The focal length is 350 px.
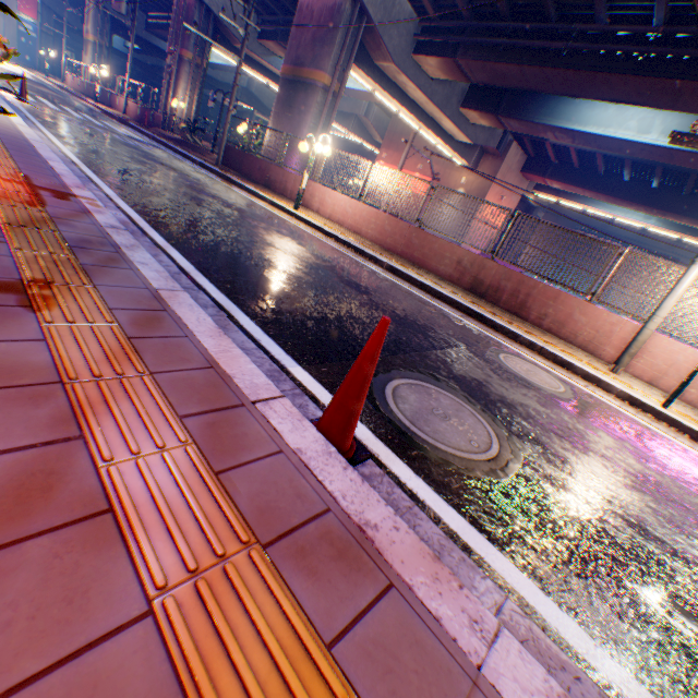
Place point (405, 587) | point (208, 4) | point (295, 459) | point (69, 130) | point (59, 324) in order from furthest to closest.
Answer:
point (208, 4)
point (69, 130)
point (59, 324)
point (295, 459)
point (405, 587)

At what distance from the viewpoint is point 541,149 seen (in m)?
26.8

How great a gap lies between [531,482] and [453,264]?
810 centimetres

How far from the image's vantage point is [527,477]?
2639 mm

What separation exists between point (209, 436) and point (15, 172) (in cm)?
434

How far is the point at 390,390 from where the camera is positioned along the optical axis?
9.99 feet

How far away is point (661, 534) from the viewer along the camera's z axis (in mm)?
2641

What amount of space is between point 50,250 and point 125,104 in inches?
1224

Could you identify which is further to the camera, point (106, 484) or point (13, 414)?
point (13, 414)

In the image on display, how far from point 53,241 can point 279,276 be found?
2.58 metres

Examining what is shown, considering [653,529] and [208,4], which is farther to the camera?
[208,4]

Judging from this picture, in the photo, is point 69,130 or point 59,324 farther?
point 69,130

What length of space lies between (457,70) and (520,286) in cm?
1355

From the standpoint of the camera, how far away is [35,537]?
37.6 inches

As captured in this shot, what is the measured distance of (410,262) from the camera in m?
10.7

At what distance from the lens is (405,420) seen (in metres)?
2.69

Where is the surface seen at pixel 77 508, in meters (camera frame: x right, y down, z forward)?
(-0.82, 0.48, 1.06)

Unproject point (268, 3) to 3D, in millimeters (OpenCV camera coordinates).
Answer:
(-4870, -20971, 21203)

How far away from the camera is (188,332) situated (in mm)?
2203

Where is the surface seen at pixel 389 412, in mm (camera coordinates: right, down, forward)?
(317, 495, 2705)

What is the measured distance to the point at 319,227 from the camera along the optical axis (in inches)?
409

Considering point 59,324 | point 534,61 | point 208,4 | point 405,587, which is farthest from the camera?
point 208,4

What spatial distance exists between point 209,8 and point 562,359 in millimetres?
28880
